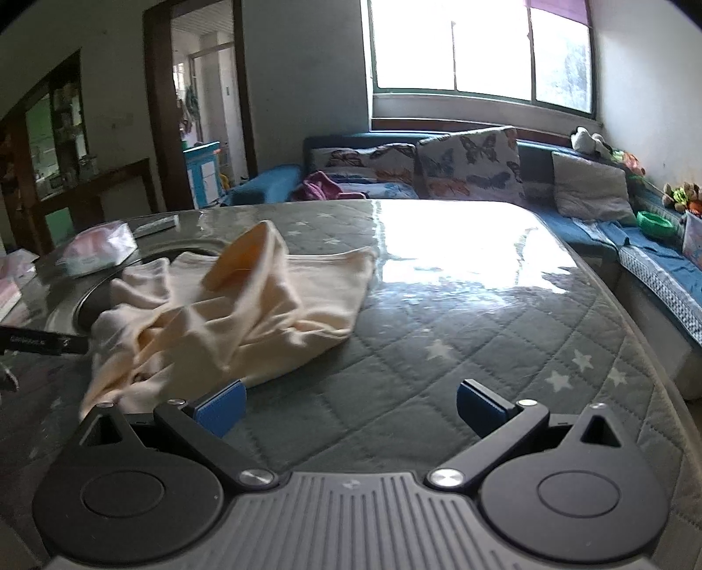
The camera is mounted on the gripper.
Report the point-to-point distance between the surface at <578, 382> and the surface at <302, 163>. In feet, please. Approximately 6.9 feet.
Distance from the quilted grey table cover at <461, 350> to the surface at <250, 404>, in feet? Best guess: 0.5 feet.
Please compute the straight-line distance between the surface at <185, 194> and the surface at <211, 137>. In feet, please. ~6.5 feet
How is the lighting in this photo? Dim indoors, with bright, overexposed window light
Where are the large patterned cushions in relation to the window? The patterned cushions are on the blue sofa below the window.
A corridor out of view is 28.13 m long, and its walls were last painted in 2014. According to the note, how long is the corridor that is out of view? 28.13 m
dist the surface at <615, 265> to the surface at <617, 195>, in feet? The distance is about 2.2 feet.
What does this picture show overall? A gripper faces a table with a grey star-patterned quilted cover and a crumpled beige cloth, in a living room with a blue sofa and a doorway behind.
